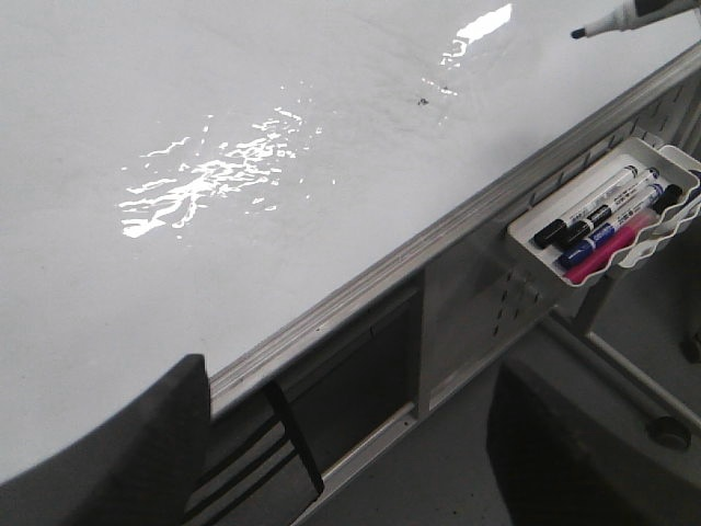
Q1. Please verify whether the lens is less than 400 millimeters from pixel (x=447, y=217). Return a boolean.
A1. true

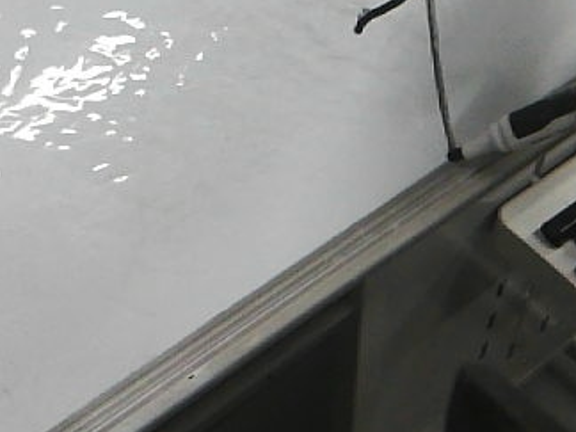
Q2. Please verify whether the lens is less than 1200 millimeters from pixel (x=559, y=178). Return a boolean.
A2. true

